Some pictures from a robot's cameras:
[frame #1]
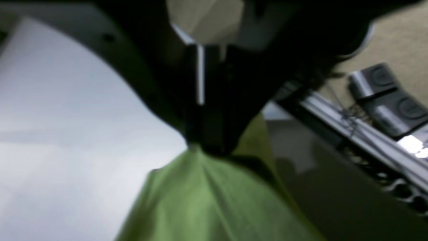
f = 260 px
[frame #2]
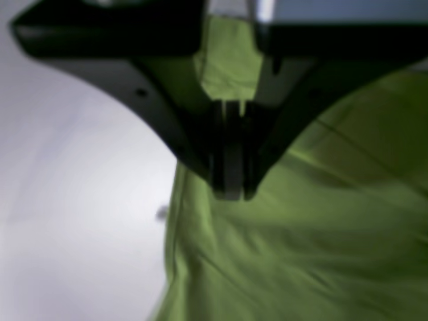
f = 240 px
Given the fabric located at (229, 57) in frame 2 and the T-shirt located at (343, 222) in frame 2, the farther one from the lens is the fabric.
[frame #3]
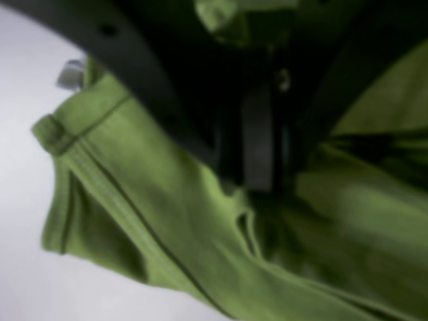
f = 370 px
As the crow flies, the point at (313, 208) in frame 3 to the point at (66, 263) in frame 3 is 10.8 cm.
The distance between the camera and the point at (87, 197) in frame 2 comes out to 23.1 cm.
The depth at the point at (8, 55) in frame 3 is 16.0 cm.
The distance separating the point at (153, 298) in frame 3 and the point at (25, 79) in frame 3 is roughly 10.6 cm.
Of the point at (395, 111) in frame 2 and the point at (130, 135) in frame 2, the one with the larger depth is the point at (130, 135) in frame 2.
